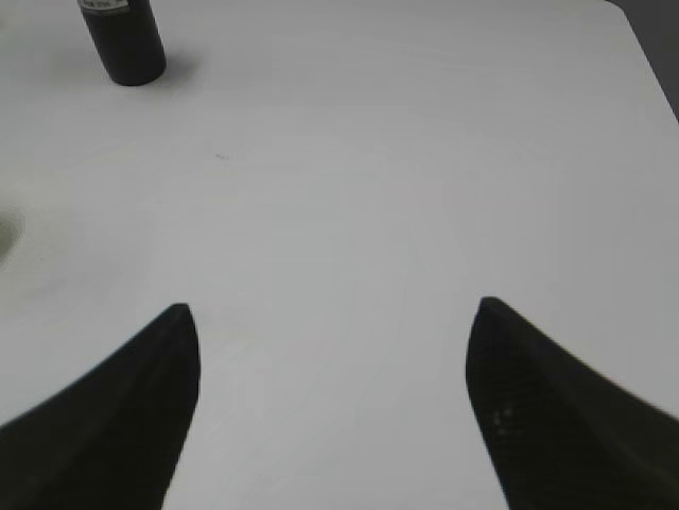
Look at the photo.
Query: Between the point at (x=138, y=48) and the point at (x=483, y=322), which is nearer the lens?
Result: The point at (x=483, y=322)
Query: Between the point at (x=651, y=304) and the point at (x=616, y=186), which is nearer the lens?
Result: The point at (x=651, y=304)
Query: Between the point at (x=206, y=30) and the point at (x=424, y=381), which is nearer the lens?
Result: The point at (x=424, y=381)
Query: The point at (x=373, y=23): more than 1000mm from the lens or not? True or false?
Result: False
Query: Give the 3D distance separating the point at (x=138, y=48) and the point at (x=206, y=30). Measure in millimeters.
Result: 106mm
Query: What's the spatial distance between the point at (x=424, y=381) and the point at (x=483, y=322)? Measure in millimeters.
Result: 224mm
